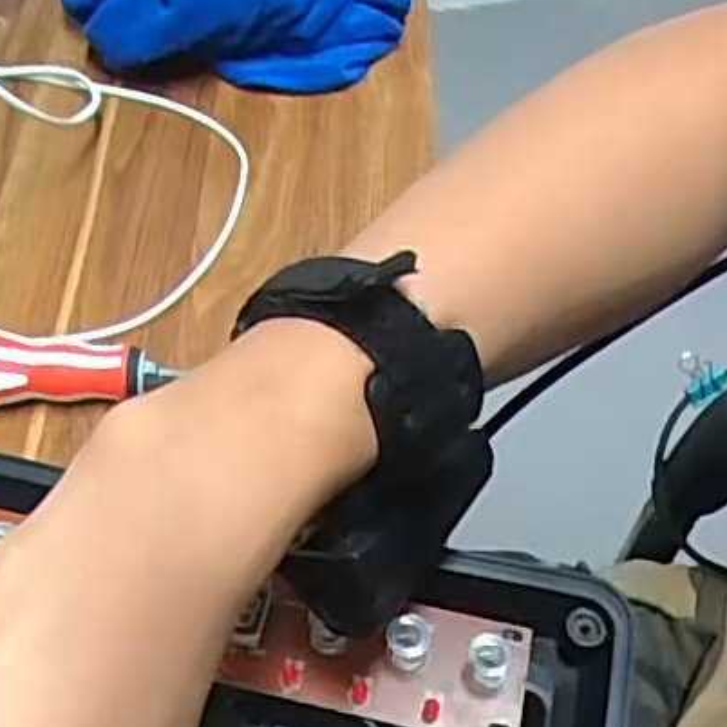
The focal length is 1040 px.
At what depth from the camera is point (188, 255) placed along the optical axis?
524mm

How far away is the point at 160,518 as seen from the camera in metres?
0.227

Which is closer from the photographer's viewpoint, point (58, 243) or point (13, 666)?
point (13, 666)

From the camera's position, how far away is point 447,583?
346mm

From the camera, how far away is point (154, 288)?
502 millimetres

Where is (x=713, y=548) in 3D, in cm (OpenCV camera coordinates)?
(20.7, 10.9, 62.2)

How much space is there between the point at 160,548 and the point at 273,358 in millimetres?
55

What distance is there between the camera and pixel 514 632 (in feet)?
1.103

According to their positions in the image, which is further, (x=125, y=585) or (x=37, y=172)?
(x=37, y=172)

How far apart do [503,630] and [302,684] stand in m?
0.066

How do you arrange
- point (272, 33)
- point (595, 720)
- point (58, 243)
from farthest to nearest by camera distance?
1. point (272, 33)
2. point (58, 243)
3. point (595, 720)

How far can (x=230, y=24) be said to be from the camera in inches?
22.02

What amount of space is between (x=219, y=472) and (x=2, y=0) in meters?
0.549

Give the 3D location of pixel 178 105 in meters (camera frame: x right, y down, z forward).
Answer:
(-0.105, -0.146, 0.580)

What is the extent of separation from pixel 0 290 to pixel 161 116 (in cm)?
14.5

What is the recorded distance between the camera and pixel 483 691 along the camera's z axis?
329 millimetres

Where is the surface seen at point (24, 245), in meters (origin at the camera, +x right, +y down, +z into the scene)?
(-0.171, -0.060, 0.515)

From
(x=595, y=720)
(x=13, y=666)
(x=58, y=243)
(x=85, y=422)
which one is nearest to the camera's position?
(x=13, y=666)

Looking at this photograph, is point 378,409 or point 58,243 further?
point 58,243

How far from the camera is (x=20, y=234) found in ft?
1.709

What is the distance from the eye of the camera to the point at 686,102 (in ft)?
0.956
